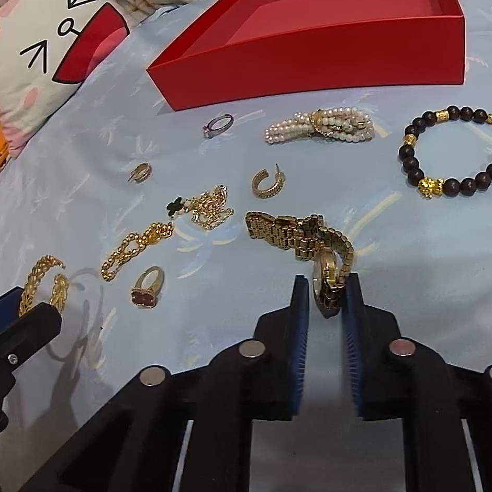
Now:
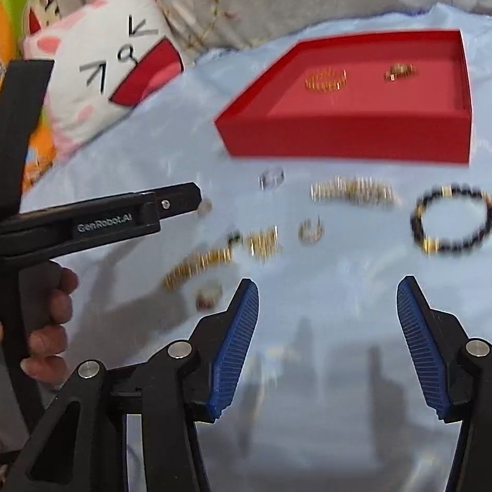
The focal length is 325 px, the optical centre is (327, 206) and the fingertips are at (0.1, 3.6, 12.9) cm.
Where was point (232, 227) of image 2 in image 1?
[173, 194]
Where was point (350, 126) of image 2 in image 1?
[308, 46]
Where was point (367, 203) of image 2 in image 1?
[338, 138]
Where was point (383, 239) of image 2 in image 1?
[365, 181]
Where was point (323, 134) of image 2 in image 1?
[274, 61]
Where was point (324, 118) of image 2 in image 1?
[276, 38]
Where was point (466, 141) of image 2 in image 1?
[458, 51]
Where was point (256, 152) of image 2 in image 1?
[200, 99]
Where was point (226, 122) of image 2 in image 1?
[160, 67]
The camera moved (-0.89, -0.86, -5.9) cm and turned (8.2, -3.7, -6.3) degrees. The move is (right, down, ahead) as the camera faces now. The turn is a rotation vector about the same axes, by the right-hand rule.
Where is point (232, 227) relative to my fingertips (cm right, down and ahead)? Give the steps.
In image 1: (173, 194)
Lens distortion: too large to triangulate
Depth by eye ≈ 25.7 cm
Right of the camera ≈ -7.8 cm
Down from the camera ≈ 1.7 cm
From the fingertips = (right, down, depth) - fingertips = (-7.8, 1.7, 25.7) - (0.1, 3.6, 12.9) = (-7.9, -1.9, 12.8) cm
Is that point where the fingertips would close? no
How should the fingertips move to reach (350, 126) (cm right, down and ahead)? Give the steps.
In image 1: (308, 46)
Lens distortion: too large to triangulate
Depth by eye ≈ 25.9 cm
Right of the camera = (x - centre x) * depth / focal length = (350 - 327) * 25.9 / 325 = 1.8 cm
Down from the camera = (y - centre y) * depth / focal length = (126 - 206) * 25.9 / 325 = -6.4 cm
From the fingertips = (right, down, depth) - fingertips = (1.8, -6.4, 25.9) - (0.1, 3.6, 12.9) = (1.7, -10.0, 13.0) cm
Is that point where the fingertips would close? no
